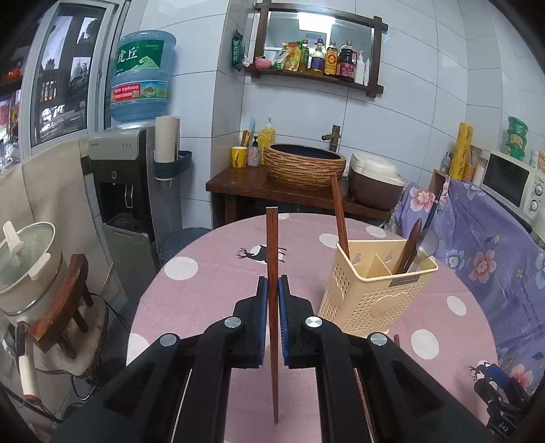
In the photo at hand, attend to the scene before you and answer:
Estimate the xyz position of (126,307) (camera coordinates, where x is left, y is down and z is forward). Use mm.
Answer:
(861, 461, 944)

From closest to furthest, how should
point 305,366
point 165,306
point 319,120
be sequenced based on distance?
1. point 305,366
2. point 165,306
3. point 319,120

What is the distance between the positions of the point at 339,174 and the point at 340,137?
0.391 meters

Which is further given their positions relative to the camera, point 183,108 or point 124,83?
point 183,108

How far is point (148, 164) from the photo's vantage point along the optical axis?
629 millimetres

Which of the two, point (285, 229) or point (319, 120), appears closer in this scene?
point (285, 229)

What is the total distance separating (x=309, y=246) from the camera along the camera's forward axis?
50.3 cm

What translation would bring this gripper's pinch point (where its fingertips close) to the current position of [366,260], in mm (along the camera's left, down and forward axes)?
(-129, 10, 137)

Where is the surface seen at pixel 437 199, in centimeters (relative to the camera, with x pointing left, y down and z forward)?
(-24.9, -4.4, 24.4)

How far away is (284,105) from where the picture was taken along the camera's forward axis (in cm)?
103.4

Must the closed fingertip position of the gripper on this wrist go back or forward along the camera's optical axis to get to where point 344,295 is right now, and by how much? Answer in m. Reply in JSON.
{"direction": "forward", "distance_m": 0.091}

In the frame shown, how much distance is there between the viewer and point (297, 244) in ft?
1.665

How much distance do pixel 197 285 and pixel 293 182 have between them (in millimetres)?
610

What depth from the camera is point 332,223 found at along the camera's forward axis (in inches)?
24.62

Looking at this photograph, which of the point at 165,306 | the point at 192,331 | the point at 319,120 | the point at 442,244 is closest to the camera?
the point at 192,331

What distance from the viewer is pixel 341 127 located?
105.1 cm

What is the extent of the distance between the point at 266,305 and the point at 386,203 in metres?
0.815

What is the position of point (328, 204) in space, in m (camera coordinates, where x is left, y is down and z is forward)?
(-0.217, -0.093, 0.798)

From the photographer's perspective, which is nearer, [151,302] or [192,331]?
[192,331]

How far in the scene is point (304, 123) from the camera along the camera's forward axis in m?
1.070

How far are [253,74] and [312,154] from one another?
575 millimetres

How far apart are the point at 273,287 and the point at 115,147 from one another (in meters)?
0.782

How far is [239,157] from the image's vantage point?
1.040m

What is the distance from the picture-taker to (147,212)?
70.6 cm

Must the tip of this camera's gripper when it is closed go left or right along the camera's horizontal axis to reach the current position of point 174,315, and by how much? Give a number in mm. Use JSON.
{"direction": "left", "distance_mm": 158}

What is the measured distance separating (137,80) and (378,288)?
2.910 ft

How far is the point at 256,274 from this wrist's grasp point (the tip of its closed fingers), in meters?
0.280
